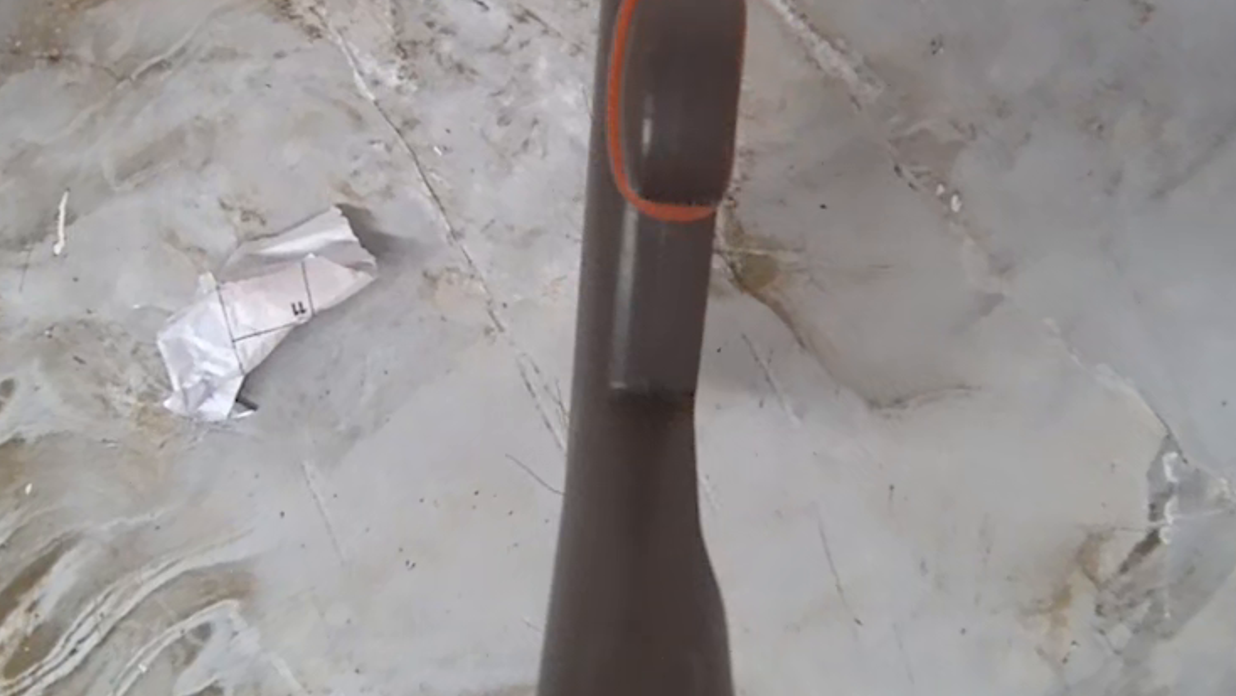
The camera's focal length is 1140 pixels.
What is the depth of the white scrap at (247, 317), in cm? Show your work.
True size ≈ 7.3 cm
Edge pixels: (163, 402), (345, 220)
Size in pixels = √((345 - 163)² + (402 - 220)²) = 257 px
Depth = focal length × true size / size in pixels = 1140 × 7.3 / 257 = 32.4 cm
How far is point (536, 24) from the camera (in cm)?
35.6
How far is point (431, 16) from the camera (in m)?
0.358
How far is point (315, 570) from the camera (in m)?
0.335
